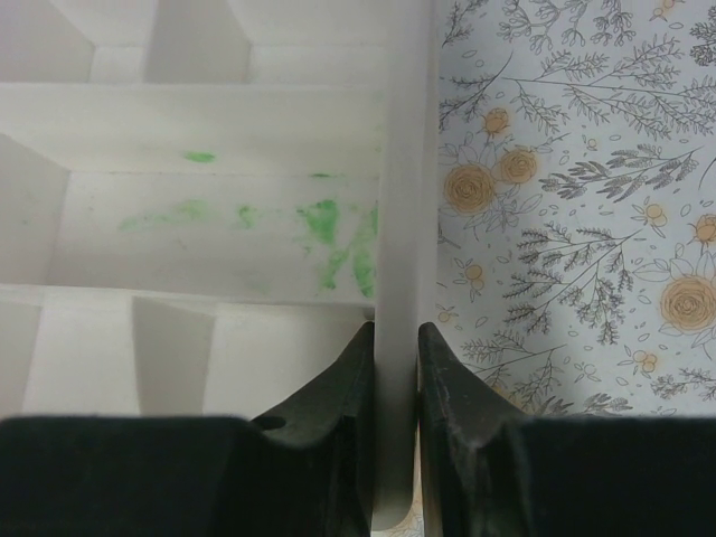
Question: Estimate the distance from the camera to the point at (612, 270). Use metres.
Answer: roughly 0.344m

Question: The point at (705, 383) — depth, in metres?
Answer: roughly 0.325m

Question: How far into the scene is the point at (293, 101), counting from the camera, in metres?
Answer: roughly 0.157m

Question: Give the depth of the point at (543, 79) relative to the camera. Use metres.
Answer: roughly 0.359m

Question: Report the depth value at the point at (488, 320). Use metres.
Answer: roughly 0.370m

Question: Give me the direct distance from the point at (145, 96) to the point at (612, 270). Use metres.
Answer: roughly 0.319m

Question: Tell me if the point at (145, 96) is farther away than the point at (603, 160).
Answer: nope

